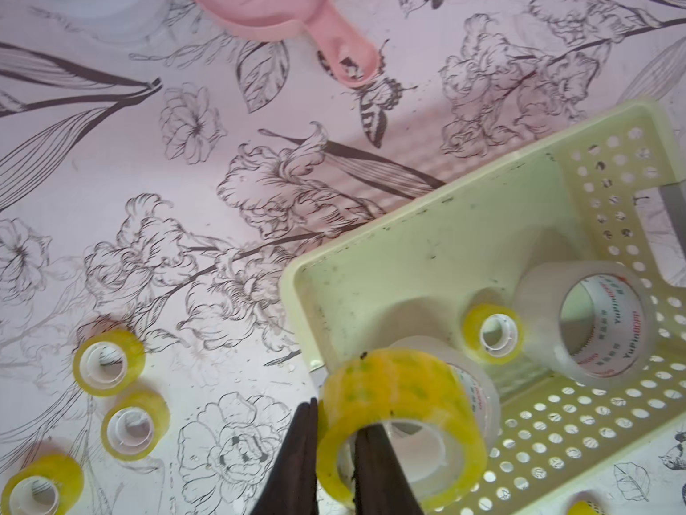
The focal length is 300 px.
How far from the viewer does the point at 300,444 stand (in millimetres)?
75

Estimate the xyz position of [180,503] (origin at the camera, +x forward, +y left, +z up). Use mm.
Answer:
(258, 140, -198)

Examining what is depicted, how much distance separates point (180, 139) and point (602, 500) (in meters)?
0.508

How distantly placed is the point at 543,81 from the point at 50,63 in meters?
0.440

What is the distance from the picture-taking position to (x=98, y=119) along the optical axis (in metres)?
0.245

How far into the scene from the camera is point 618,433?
22.7 cm

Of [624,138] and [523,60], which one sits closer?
[624,138]

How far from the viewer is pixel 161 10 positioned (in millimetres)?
244

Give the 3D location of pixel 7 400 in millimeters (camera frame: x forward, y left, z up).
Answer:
(242, 275, -110)

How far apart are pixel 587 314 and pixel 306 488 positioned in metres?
0.332

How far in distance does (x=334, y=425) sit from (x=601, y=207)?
315mm

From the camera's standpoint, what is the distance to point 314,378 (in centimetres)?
19.0

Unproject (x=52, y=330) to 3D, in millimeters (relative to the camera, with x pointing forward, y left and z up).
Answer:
(245, 242, -57)

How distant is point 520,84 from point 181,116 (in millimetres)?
314

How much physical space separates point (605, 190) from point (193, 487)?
428 mm

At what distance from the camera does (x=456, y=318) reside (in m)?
0.281

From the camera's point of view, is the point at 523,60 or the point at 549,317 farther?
the point at 523,60

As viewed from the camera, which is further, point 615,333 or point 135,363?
point 615,333

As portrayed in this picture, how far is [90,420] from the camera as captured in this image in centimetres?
25.0

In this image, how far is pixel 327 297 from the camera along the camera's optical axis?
0.267m

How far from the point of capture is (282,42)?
0.261m
